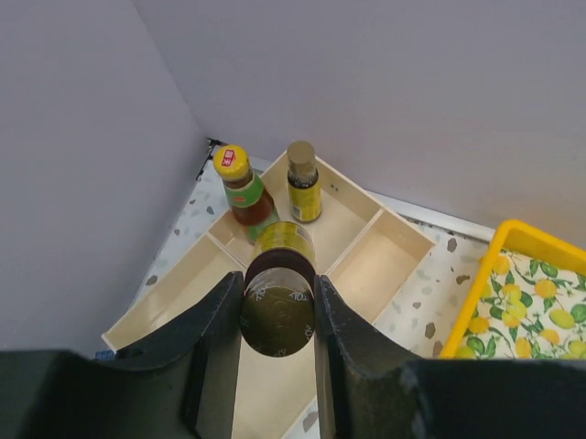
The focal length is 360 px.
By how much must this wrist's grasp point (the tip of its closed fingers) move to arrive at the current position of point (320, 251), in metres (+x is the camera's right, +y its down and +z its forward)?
(0.038, 0.015, 0.343)

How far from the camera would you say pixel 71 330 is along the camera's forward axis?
0.425m

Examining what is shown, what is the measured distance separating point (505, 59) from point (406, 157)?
0.559 feet

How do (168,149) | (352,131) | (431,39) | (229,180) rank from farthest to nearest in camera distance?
(168,149) → (352,131) → (229,180) → (431,39)

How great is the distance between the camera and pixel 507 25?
24.9 centimetres

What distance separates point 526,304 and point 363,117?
295 millimetres

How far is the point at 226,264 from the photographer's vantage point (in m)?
0.492

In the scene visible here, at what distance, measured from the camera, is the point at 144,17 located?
0.386 meters

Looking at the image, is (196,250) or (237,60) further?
(196,250)

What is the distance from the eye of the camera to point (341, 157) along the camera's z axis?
492 millimetres

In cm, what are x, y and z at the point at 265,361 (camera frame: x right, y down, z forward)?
(-4.1, 17.4, 44.5)

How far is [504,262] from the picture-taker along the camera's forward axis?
443mm

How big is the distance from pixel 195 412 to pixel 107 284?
18.18 inches

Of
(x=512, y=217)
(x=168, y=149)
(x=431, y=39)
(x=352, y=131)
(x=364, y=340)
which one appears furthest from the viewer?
(x=168, y=149)

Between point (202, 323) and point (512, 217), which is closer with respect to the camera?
point (202, 323)

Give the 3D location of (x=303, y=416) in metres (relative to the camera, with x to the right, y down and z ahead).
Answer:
(0.006, 0.231, 0.422)

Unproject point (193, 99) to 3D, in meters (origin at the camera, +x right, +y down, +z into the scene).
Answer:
(-0.149, -0.175, 0.504)

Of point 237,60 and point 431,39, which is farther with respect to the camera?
point 237,60

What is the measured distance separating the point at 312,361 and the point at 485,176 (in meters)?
0.301

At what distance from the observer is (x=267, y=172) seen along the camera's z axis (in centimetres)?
47.2

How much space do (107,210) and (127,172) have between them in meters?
0.053

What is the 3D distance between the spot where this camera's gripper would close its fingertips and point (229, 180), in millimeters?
210

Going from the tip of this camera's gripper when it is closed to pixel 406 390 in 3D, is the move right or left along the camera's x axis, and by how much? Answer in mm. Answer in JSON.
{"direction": "right", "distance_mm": 18}

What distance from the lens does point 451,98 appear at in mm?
326

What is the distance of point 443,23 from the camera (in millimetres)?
265

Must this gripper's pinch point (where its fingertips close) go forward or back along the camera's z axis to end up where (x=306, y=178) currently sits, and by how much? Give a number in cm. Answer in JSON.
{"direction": "forward", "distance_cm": 24.8}

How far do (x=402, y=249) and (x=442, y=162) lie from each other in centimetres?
12.9
